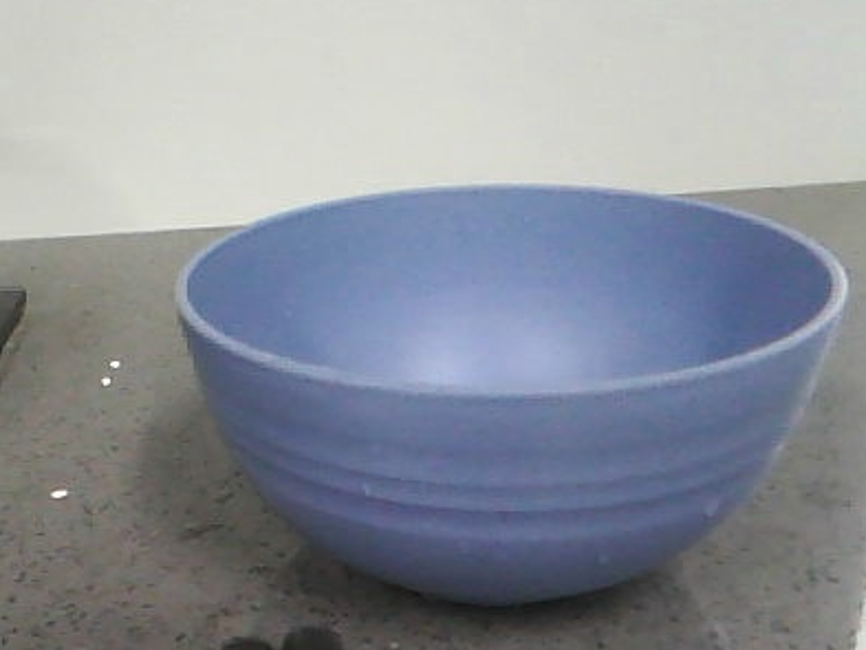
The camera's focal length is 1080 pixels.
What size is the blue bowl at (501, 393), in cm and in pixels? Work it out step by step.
Real size ≈ 12.1 cm
Edge pixels: (206, 394), (807, 394)
Size in the image = 807 − 206 = 601 px
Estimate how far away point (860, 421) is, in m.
0.33
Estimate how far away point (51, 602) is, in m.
0.27
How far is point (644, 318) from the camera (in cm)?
30.3
